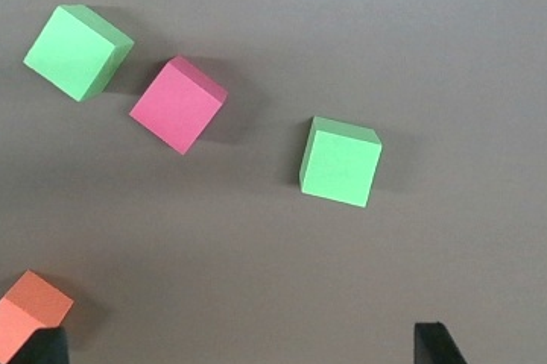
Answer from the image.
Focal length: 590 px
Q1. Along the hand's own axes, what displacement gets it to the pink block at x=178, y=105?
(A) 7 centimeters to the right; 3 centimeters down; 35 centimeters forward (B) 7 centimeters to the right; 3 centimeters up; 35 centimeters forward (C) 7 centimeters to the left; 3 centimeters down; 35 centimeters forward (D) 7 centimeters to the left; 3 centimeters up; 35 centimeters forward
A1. D

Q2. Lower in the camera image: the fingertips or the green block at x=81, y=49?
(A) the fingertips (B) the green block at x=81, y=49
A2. A

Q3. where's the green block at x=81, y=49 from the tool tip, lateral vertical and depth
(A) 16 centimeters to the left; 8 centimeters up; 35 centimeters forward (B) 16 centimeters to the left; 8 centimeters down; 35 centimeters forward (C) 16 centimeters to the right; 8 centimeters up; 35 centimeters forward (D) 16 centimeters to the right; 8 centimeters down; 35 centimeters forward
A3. A

